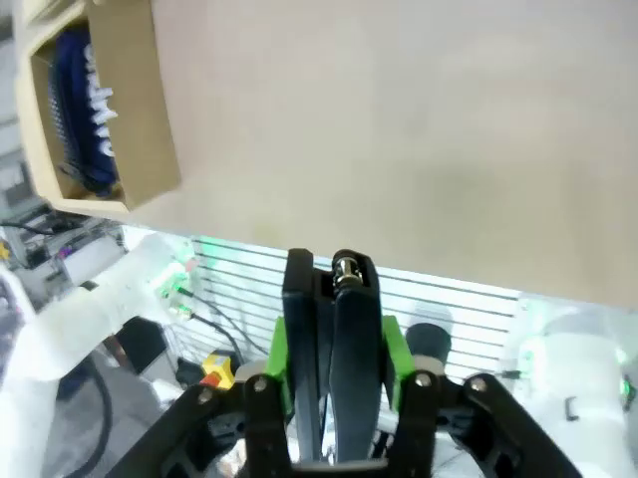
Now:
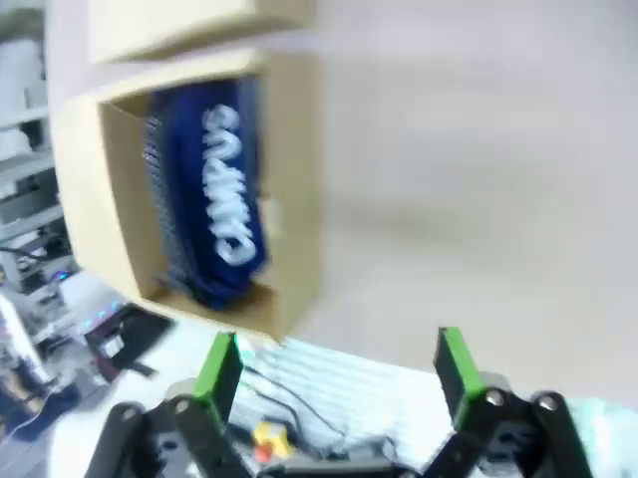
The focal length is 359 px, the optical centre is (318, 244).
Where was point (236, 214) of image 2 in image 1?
hidden
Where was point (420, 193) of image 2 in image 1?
[222, 70]
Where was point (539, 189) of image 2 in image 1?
[310, 38]
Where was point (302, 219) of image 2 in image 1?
[145, 109]
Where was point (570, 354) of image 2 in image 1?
[406, 213]
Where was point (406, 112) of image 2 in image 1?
[204, 11]
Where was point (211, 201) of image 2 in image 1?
[95, 111]
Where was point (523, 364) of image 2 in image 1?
[358, 230]
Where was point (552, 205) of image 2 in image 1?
[325, 49]
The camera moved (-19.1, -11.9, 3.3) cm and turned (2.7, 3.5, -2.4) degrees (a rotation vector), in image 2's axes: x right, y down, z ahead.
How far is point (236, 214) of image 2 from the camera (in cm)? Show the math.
In image 1: hidden, so can't triangulate
Depth by eye: about 32.2 cm
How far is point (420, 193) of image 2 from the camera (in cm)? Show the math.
In image 1: (222, 70)
Lens distortion: too large to triangulate
Depth by eye: about 28.6 cm
